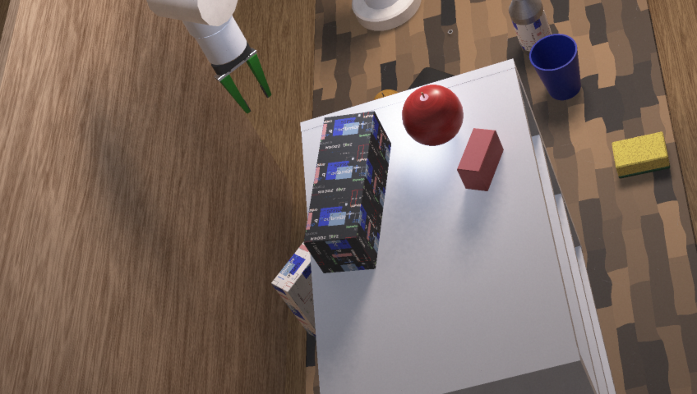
Is the distance from the camera to the box at 348,193 greater than the distance to the surface at 134,57?
Nope.
What's the range from the camera to the surface at 550,29? Give it in m.
2.31 m.
Depth to the block at 480,159, please. Give it in m.
1.57 m.
